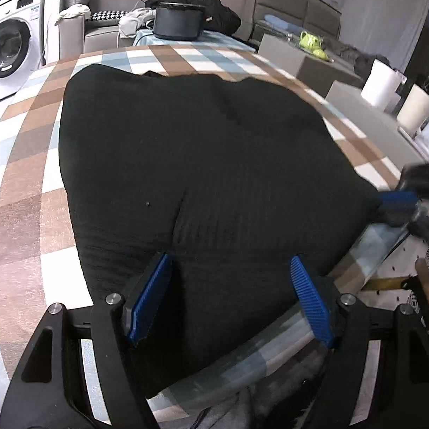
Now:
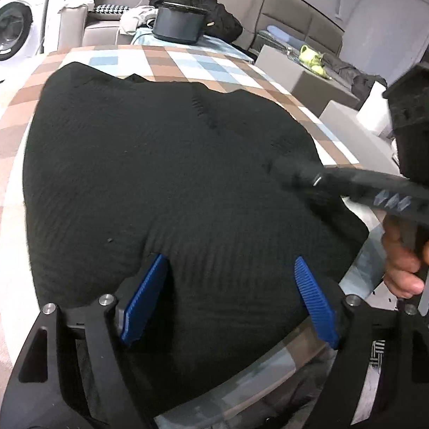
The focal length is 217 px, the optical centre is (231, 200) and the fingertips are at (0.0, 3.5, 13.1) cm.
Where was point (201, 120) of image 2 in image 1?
[216, 108]
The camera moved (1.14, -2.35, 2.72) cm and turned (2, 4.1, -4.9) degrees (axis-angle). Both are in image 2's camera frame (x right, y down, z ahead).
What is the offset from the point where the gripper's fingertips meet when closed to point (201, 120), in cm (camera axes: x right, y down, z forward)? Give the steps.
Match in image 1: (216, 108)
Lens distortion: small
With the camera's turn undone = (216, 108) rotated by (-2, -4.1, 4.9) degrees = (208, 115)
Shift in x = 208 - 201 = 7 px, too small to triangulate
Estimated depth: about 23.3 cm
Right of the camera: about -3.4 cm
Down from the camera: about -9.0 cm
Offset = (right, down, depth) - fingertips = (-3.4, -9.0, 23.3) - (0.0, 3.5, 13.1) = (-3.4, -12.5, 10.2) cm
If I closed now, would that point be between the fingertips? no
